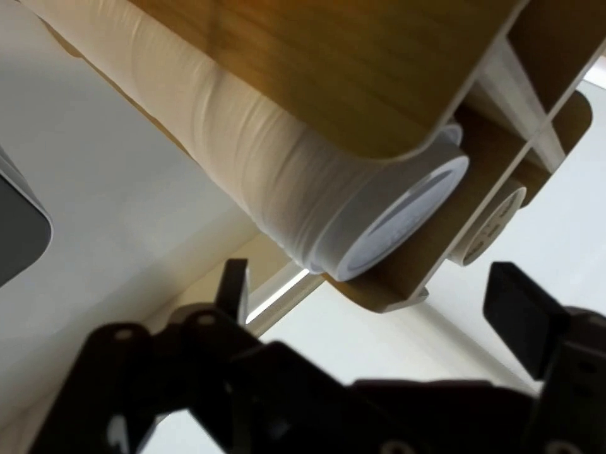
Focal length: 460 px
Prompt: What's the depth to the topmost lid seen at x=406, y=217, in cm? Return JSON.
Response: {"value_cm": 20.2}

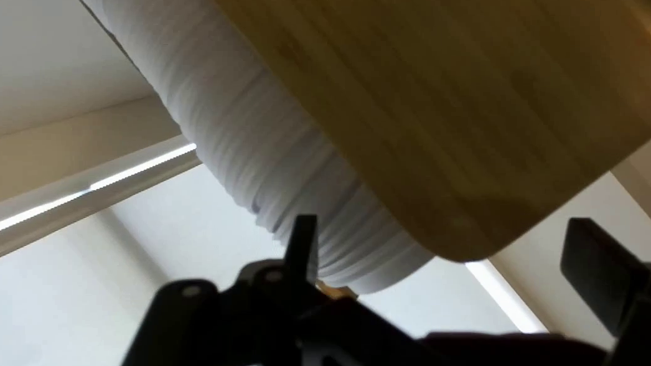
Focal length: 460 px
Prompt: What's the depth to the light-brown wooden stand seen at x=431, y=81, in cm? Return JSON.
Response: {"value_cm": 13.8}

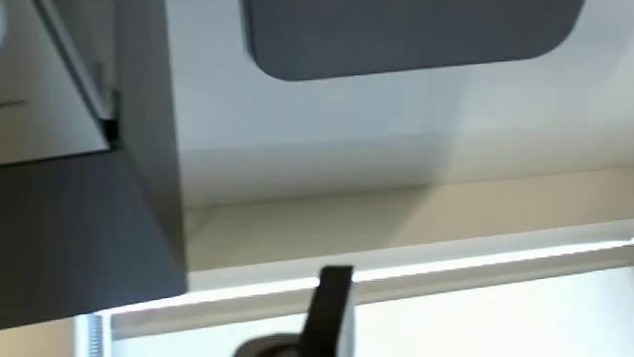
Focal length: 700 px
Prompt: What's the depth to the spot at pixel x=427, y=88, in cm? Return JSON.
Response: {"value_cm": 86.9}

